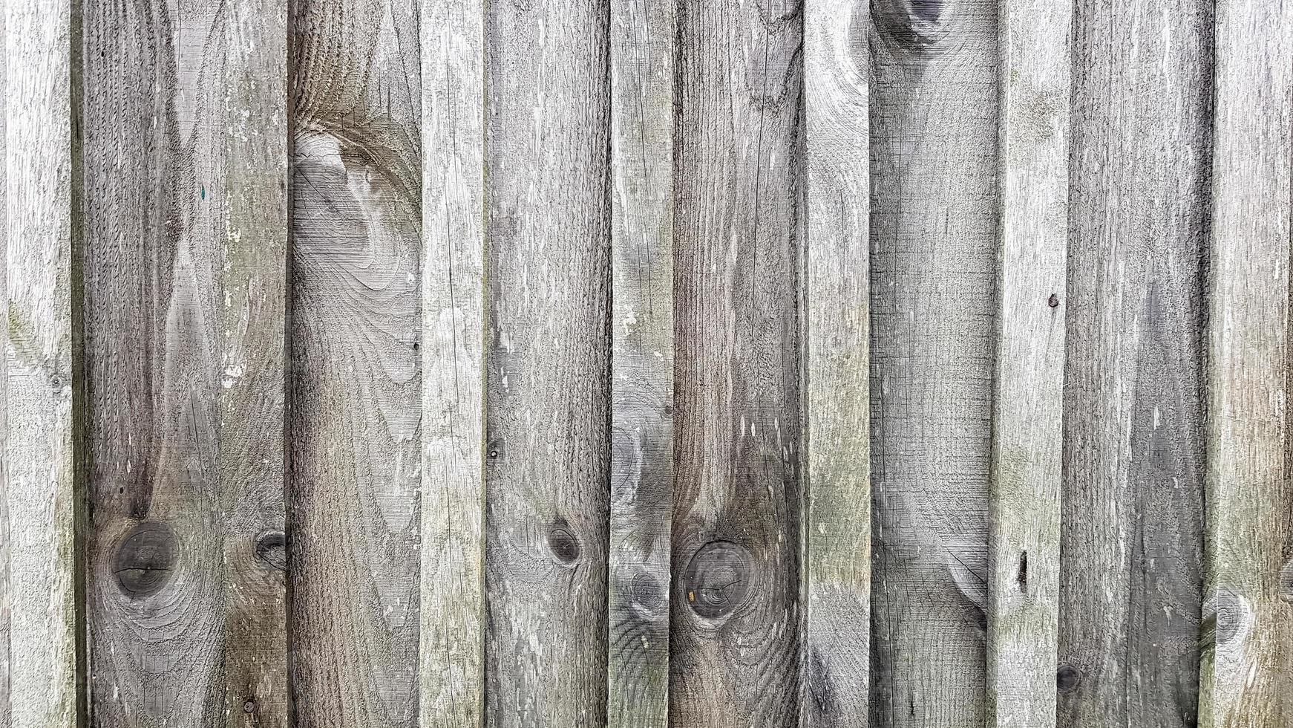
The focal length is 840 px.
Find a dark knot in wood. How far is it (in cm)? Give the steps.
Position in the image: (716, 579)
Edge pixels: (700, 616), (735, 543)
Apparent size = sqrt((735 - 700)^2 + (616 - 543)^2) = 81 px
True size: about 4.0 cm
Distance from the camera = focal length * true size / apparent size = 840 * 4.0 / 81 = 41.5 cm
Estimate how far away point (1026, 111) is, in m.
0.41
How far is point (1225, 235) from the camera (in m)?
0.42
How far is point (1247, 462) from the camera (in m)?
0.42
